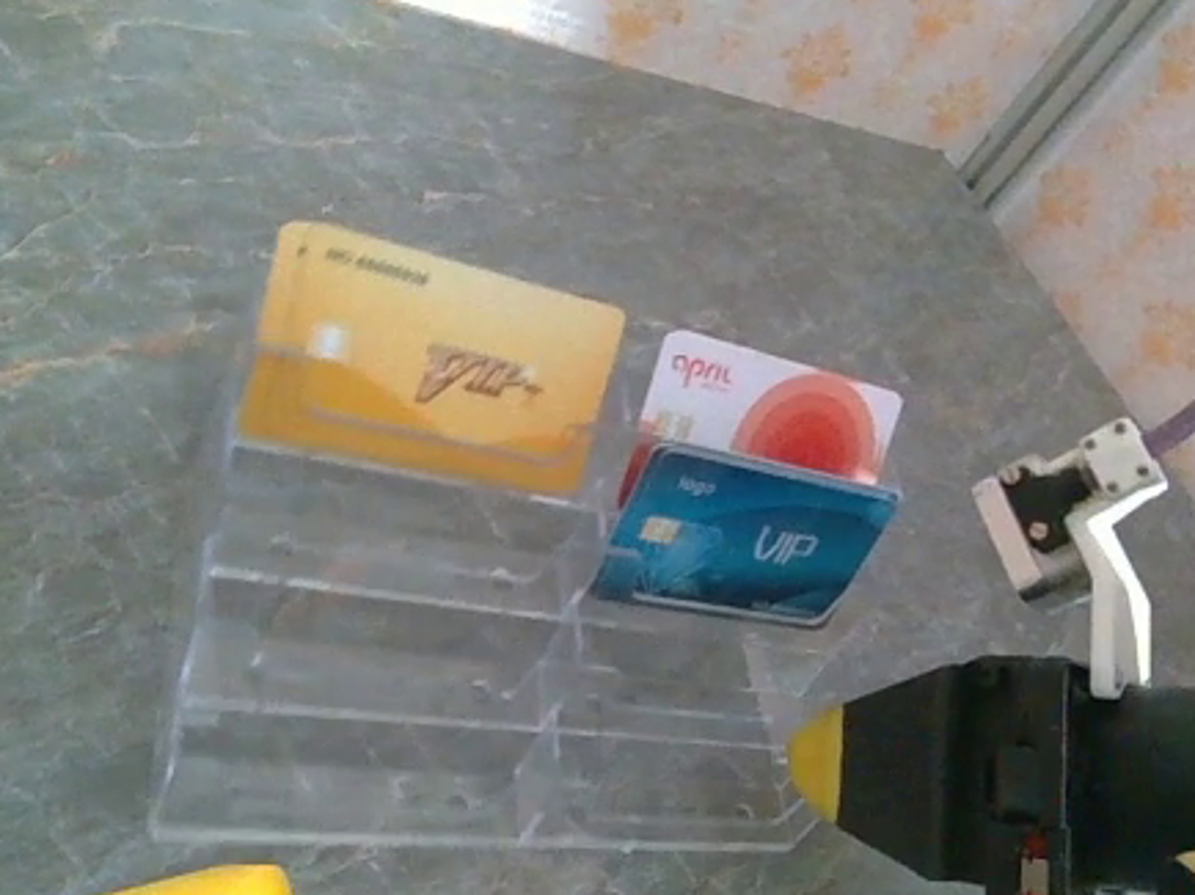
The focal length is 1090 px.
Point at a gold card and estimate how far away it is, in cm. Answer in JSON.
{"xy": [408, 359], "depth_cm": 27.9}
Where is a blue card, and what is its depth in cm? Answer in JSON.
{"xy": [722, 532], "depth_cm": 32.4}
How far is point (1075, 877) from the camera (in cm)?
27.3
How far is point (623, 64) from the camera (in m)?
0.65
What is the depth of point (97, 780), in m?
0.27
